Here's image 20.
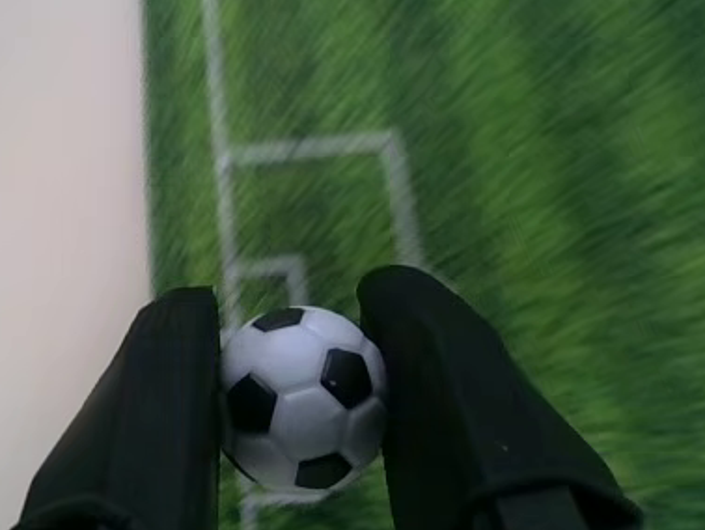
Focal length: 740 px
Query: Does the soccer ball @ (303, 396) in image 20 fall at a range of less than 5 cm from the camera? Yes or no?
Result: no
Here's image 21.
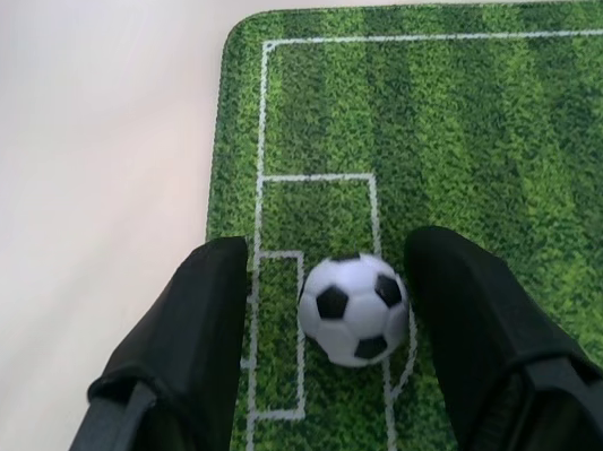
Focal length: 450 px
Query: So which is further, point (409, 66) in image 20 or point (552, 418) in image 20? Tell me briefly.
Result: Looks like point (409, 66) in image 20.
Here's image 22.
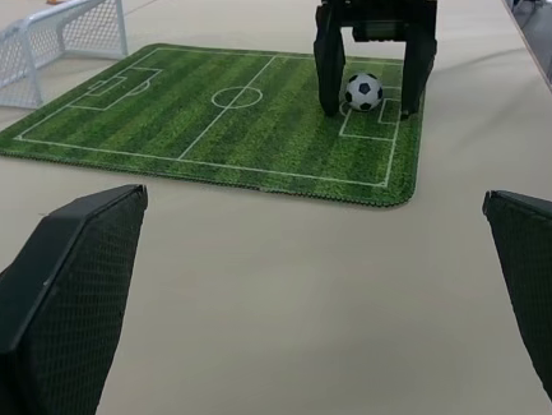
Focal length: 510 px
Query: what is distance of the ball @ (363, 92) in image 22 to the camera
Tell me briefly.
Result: I'd estimate 30.3 cm.
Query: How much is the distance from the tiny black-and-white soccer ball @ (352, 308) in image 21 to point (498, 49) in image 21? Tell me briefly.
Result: 9.4 cm
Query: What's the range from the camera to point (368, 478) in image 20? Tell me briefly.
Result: The depth is 11.0 cm.
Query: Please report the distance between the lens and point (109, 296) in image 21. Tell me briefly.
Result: 11.0 cm or so.
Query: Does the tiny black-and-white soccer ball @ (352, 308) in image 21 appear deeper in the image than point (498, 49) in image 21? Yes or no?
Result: no
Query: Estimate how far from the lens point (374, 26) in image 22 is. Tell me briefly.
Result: It's 29.7 cm away.
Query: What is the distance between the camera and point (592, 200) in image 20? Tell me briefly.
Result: Around 12.6 cm.
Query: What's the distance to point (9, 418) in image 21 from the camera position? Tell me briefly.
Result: About 10.0 cm.
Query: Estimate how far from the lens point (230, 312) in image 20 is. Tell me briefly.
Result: I'd say 11.8 cm.
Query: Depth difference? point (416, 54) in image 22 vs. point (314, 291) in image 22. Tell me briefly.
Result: Roughly 10.2 cm farther from the camera.
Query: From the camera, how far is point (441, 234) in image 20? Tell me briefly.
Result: Depth: 12.3 cm.
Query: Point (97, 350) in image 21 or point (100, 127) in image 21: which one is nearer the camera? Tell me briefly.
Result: The nearer one is point (97, 350) in image 21.
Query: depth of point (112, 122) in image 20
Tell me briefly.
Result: About 12.9 cm from the camera.
